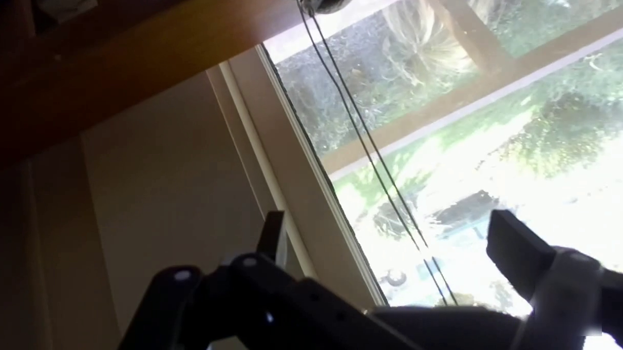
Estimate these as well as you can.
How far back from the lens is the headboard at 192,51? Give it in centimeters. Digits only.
28.3

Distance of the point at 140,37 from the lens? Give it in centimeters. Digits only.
25.9

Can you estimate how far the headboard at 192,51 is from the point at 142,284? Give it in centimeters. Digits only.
20.6

